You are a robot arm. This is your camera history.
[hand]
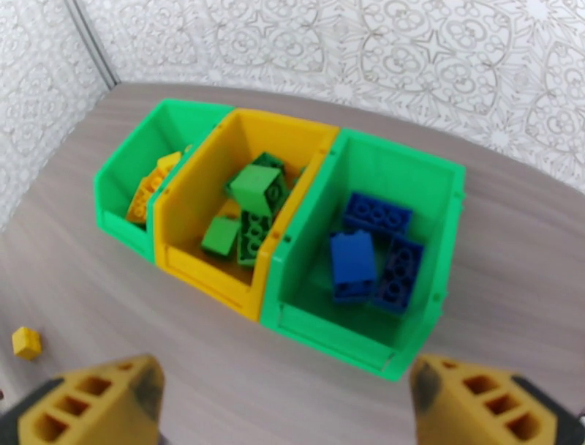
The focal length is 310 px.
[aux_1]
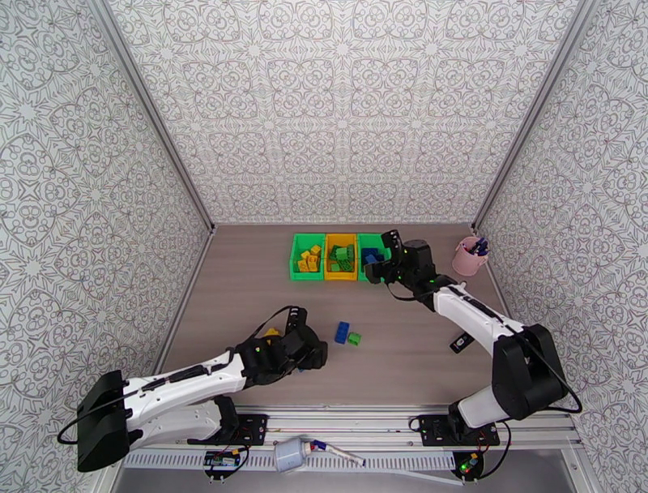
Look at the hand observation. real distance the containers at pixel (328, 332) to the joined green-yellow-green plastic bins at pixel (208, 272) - 11.0cm
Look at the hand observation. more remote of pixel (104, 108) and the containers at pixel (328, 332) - Pixel (104, 108)
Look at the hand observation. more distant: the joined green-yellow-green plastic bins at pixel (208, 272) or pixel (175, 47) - Pixel (175, 47)
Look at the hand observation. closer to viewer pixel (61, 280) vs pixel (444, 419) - Pixel (444, 419)
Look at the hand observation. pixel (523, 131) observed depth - 30.5cm
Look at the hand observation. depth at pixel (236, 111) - 30.5cm
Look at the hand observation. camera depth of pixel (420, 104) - 37.2cm
